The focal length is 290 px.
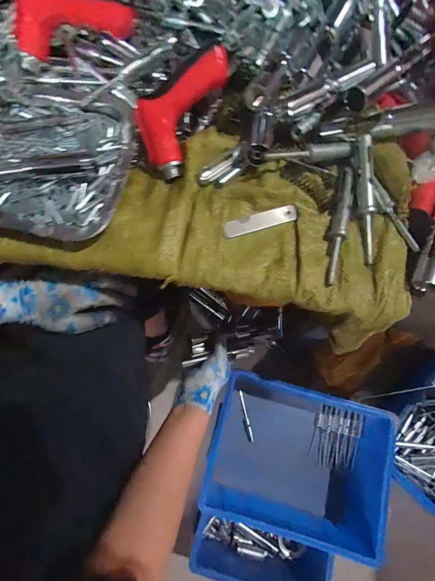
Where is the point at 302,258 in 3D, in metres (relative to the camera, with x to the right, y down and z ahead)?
(0.091, -0.033, 0.321)

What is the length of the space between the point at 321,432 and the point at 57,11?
81.3cm

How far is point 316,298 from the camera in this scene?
311 millimetres

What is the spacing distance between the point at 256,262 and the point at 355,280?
0.107m

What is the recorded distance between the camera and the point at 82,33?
0.347 m

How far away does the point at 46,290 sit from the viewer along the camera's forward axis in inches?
14.45

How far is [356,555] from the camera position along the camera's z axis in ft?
1.645

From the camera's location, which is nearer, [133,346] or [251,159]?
[251,159]

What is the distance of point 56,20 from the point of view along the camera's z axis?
0.322 m

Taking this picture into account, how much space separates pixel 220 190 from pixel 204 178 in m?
0.025

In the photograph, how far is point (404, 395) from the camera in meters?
0.741

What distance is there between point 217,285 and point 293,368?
62.6cm

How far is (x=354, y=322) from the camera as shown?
0.327 metres

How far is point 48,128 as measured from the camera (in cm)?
33.9

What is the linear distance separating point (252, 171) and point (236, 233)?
84 mm

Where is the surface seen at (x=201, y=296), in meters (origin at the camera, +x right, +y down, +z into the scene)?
(-0.045, 0.018, 0.800)

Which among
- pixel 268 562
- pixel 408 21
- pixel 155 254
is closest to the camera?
pixel 155 254

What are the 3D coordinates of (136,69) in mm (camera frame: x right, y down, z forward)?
(-93, -252, 344)

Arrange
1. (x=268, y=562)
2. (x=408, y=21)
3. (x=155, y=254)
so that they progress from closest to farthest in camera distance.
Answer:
(x=155, y=254) → (x=408, y=21) → (x=268, y=562)

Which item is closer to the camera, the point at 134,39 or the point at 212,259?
the point at 212,259

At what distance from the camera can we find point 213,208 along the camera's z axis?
0.338 m

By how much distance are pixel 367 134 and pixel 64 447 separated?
0.506 meters

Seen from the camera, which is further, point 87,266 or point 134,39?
point 134,39
